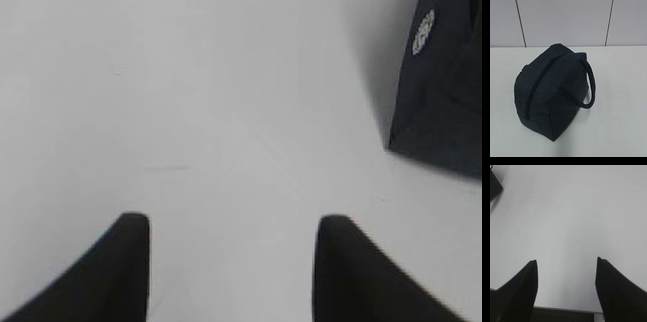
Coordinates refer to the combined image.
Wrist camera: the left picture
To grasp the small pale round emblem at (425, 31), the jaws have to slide right.
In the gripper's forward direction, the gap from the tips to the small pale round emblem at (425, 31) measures 0.284 meters.
